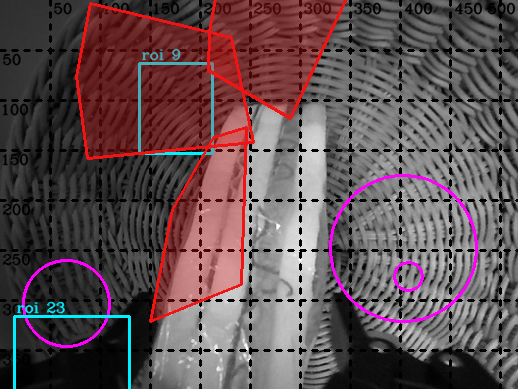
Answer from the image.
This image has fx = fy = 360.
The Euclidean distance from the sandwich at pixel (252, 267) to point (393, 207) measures 0.097 m.
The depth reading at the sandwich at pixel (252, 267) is 0.131 m.
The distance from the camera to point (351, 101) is 0.182 m.
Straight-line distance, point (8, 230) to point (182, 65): 0.120 m.
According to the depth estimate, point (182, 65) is 0.185 m from the camera.
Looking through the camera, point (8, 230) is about 0.182 m away.
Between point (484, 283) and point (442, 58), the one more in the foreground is point (442, 58).
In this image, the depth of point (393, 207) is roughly 0.190 m.
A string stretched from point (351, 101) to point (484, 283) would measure 0.123 m.
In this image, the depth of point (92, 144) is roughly 0.193 m.
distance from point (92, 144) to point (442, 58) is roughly 0.180 m
